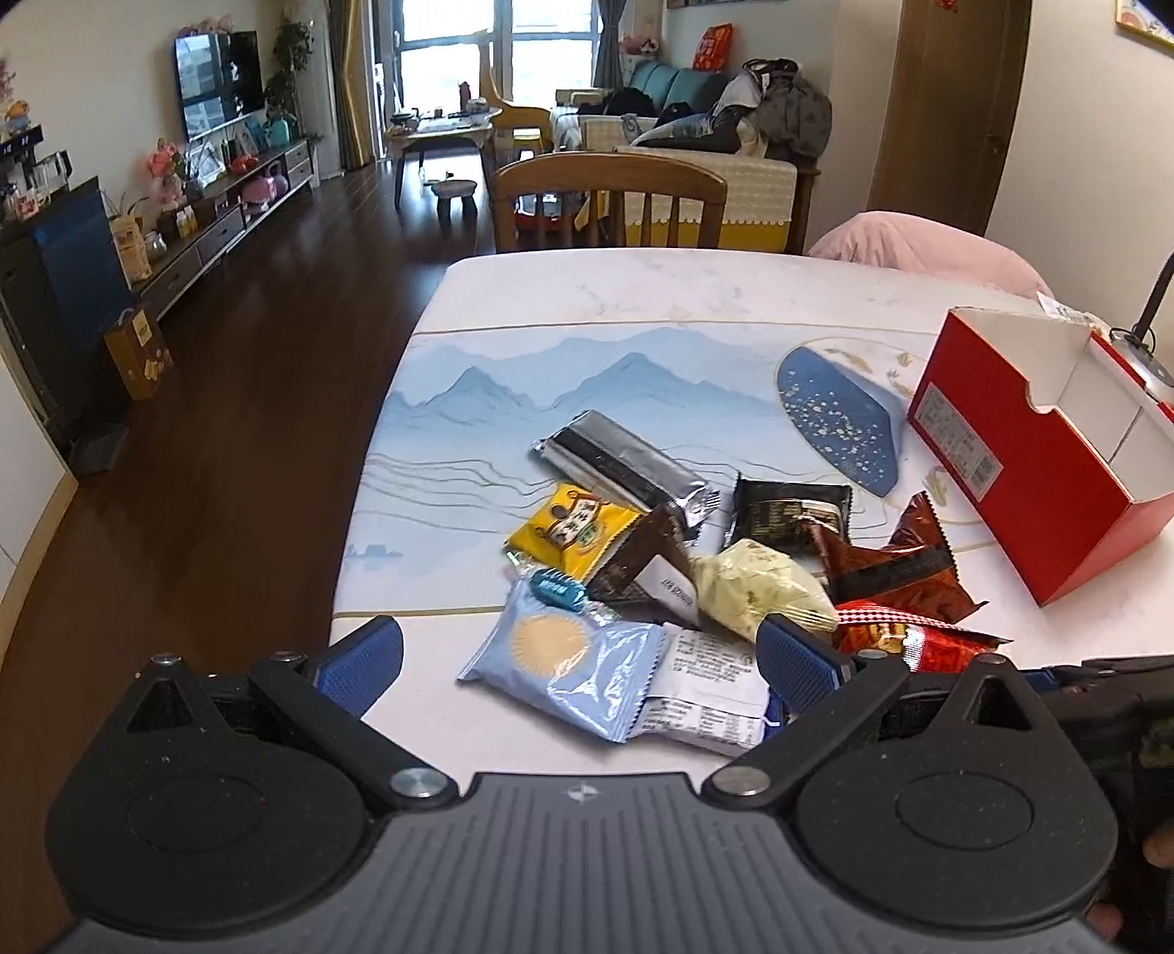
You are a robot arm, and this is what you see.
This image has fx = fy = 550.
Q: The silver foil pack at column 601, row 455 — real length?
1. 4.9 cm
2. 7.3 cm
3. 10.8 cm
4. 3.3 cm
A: 3
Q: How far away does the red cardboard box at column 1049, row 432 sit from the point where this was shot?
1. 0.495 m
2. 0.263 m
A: 2
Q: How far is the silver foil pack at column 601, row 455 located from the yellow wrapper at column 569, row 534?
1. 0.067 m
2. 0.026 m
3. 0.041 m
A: 1
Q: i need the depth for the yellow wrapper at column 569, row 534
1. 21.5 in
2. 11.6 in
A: 2
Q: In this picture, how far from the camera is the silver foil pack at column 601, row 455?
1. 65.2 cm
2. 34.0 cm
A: 2
